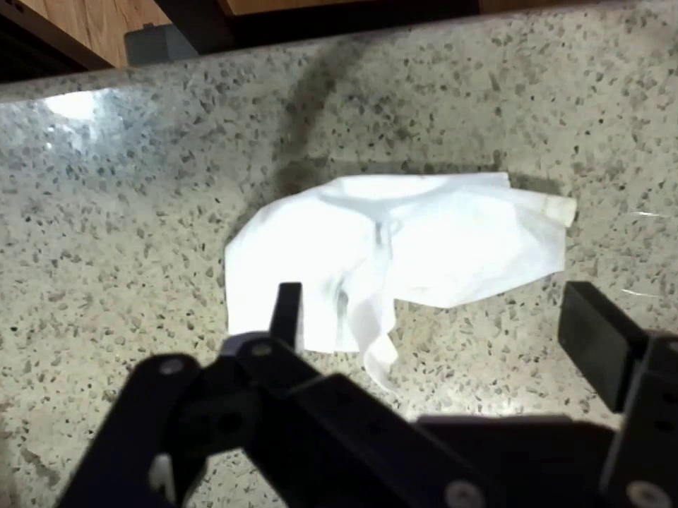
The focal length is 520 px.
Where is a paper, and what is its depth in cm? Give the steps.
Position in the image: (432, 240)
Endpoints: (225, 285), (535, 279)
Size in the image = √((535 − 225)² + (285 − 279)²) = 310 px
Physical size ≈ 14.0 cm
Distance from the camera = focal length × physical size ÷ size in the image = 520 × 14.0 ÷ 310 = 23.5 cm
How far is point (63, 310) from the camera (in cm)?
23.5
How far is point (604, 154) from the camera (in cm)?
23.6
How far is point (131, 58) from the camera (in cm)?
96.0
